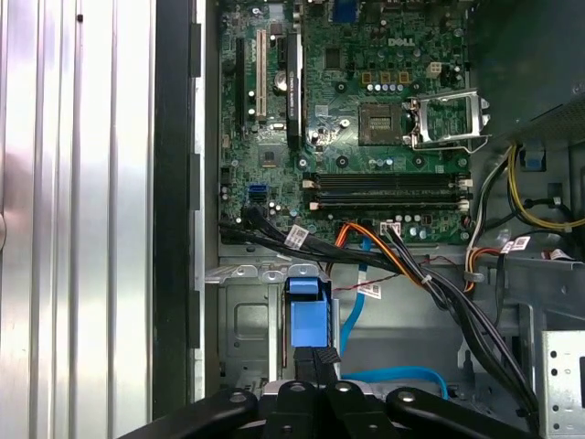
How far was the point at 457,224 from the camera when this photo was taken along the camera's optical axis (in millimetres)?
354

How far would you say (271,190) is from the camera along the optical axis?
1.165 ft

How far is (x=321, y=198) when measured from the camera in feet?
1.12

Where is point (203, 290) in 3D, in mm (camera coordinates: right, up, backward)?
(-49, -36, -202)

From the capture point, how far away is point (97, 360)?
0.37m

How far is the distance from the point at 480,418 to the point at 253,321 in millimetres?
284

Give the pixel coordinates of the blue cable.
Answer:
(394,375)

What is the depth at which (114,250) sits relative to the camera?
1.224 ft

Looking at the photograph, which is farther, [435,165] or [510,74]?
[435,165]

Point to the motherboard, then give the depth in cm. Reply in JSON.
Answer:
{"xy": [366, 119], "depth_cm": 35.7}

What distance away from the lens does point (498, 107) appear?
31.7cm

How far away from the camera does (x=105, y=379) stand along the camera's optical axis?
0.37 meters

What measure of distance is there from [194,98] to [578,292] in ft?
0.85

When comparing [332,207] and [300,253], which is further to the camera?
[332,207]

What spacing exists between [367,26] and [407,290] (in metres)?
0.27

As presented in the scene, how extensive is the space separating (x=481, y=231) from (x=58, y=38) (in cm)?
48.3

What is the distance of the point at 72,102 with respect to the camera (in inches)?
15.06

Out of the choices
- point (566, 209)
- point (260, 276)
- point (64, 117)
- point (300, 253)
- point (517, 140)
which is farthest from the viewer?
point (64, 117)

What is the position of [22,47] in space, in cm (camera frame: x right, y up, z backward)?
(-29.0, 19.2, -38.7)
